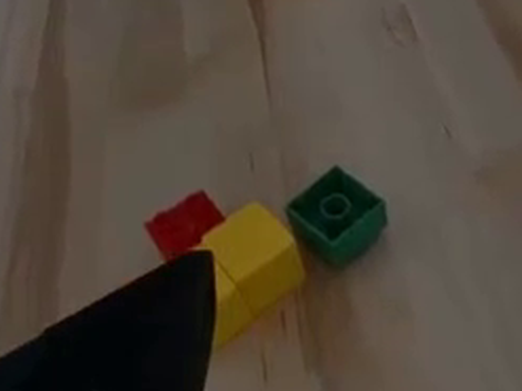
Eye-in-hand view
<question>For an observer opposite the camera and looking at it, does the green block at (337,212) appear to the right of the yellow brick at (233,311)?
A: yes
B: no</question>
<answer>B</answer>
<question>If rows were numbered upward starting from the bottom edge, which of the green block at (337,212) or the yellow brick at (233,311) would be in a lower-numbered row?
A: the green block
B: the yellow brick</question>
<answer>B</answer>
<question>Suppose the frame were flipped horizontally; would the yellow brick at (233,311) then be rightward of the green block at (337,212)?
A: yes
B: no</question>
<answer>A</answer>
